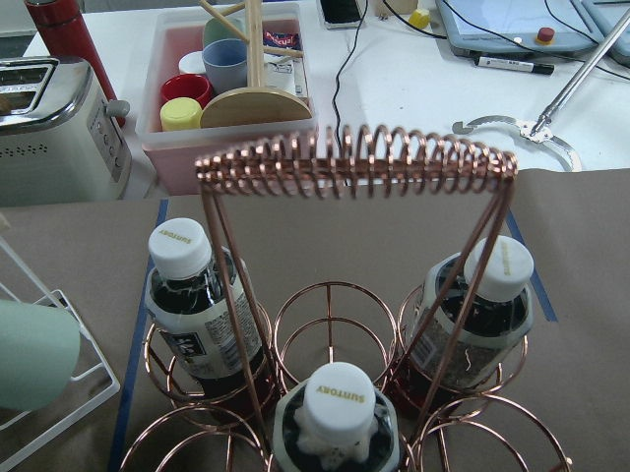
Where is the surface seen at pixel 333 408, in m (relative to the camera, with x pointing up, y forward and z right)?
(-0.069, 0.187, 0.007)

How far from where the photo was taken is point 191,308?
9.93 inches

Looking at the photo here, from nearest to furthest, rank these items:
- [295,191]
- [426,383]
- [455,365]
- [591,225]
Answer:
[295,191]
[455,365]
[426,383]
[591,225]

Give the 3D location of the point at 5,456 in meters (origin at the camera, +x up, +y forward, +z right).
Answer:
(-0.180, 0.374, -0.256)

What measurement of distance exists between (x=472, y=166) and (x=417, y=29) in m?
0.963

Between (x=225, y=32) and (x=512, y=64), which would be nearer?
(x=225, y=32)

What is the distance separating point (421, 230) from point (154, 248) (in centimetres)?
34.3

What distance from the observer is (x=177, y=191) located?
672 mm

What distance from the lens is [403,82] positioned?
0.859 meters

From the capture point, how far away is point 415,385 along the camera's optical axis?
0.327 m

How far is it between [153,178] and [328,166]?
0.631 meters

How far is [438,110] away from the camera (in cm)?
80.7

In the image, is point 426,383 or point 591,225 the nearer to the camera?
point 426,383

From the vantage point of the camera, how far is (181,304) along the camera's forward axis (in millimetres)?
253

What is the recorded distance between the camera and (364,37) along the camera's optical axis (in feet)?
3.134

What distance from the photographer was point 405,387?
1.133 feet

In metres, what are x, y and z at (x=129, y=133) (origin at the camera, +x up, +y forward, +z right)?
(0.177, 0.769, -0.312)

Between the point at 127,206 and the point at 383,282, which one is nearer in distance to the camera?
the point at 383,282

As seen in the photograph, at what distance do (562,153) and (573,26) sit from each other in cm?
36.6

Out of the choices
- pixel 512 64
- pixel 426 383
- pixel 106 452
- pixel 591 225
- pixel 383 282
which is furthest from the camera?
pixel 512 64

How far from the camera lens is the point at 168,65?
752 mm

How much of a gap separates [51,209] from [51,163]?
62mm

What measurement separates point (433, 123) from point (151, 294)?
0.645 meters
